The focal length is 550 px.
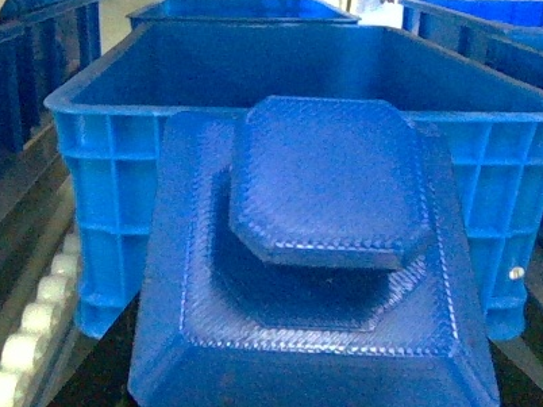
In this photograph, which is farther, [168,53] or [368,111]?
[168,53]

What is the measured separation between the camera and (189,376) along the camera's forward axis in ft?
0.202

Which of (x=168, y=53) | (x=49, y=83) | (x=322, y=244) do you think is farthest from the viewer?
(x=49, y=83)

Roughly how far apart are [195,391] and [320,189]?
2.7 centimetres

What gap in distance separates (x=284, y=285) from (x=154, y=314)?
0.050 ft

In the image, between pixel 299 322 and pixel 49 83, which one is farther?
pixel 49 83

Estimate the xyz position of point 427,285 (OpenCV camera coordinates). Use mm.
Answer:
(18, 10, 65)

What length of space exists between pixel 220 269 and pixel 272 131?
1.8 centimetres

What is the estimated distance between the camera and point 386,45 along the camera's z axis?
681 millimetres

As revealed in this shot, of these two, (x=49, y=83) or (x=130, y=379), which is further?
(x=49, y=83)

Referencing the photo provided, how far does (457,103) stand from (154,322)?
461mm

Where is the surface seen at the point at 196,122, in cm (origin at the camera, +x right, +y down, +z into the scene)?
(-1.1, -1.1, 7.6)

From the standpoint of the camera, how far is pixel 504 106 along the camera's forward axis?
0.400m

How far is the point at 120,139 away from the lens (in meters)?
0.299

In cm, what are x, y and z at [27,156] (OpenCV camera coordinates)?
(-28.9, -5.6, 63.1)

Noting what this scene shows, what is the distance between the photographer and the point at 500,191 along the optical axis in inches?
13.24

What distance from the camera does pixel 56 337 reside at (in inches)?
15.45

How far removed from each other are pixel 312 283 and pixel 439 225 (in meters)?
0.017

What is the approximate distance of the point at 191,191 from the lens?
0.225ft

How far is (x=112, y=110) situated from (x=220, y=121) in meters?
0.228

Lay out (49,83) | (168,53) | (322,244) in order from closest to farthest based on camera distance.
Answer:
1. (322,244)
2. (168,53)
3. (49,83)

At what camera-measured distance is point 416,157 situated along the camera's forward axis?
6.9 cm

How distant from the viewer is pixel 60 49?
0.825 metres
